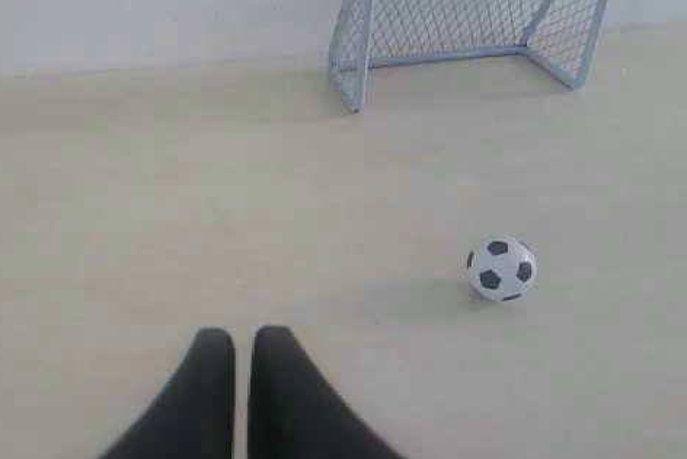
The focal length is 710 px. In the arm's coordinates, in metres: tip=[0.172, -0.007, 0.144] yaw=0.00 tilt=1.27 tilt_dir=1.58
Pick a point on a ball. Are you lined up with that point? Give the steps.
Ball: at (502, 268)
Going straight down, the gripper lands: below the image
Error right in the image ≈ 0.130 m
Error up in the image ≈ 0.206 m
Image right, in the arm's axes = (cos(yaw), sin(yaw)) = (cos(0.00), sin(0.00)) = (1.000, 0.000)
Image up, in the arm's axes = (-sin(yaw), cos(yaw)) = (0.000, 1.000)
Move = error right * image right + error up * image up = 0.130 * (1.000, 0.000) + 0.206 * (0.000, 1.000) = (0.130, 0.206) m
New position = tip + move = (0.172, -0.007) + (0.130, 0.206) = (0.302, 0.199) m
Length of the move = sqrt(0.130^2 + 0.206^2) = 0.244 m
Lined up (within 0.02 m)? 0.244 >= 0.02, so no
